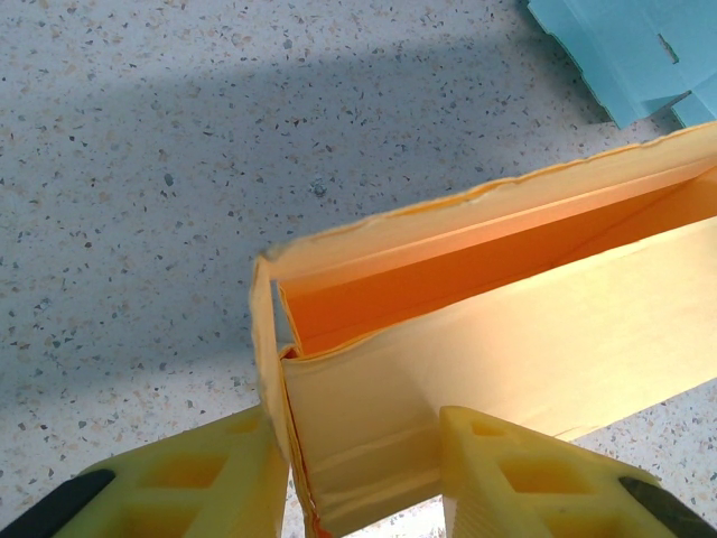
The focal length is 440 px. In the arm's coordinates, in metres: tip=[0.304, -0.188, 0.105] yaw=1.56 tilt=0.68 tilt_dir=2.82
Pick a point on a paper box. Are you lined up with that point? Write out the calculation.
Paper box: at (504, 325)
Going straight down, the gripper lands at: (364, 428)
Offset right in the image ~ 0.031 m
Offset up in the image ~ 0.022 m
Image right, in the arm's axes = (cos(yaw), sin(yaw)) = (cos(1.56), sin(1.56)) = (0.011, 1.000)
Image up, in the arm's axes = (-sin(yaw), cos(yaw)) = (-1.000, 0.011)
Move = offset right * image right + offset up * image up = 0.031 * (0.011, 1.000) + 0.022 * (-1.000, 0.011) = (-0.022, 0.031) m
New position = tip + move = (0.304, -0.188) + (-0.022, 0.031) = (0.282, -0.157) m
Length of the move = sqrt((-0.022)**2 + 0.031**2) = 0.038 m
Lined up (within 0.02 m)? 0.038 >= 0.02, so no
